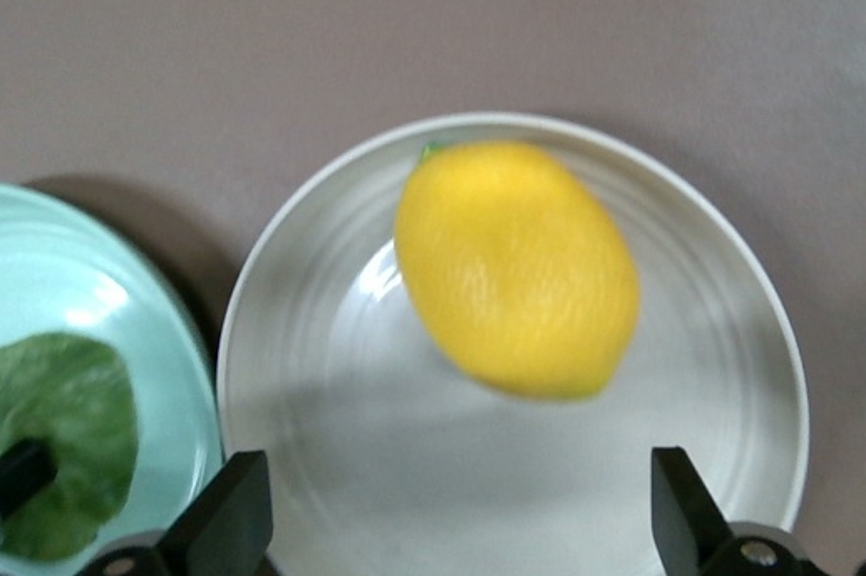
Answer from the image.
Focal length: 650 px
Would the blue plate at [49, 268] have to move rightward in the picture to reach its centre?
yes

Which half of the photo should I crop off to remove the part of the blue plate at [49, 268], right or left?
left

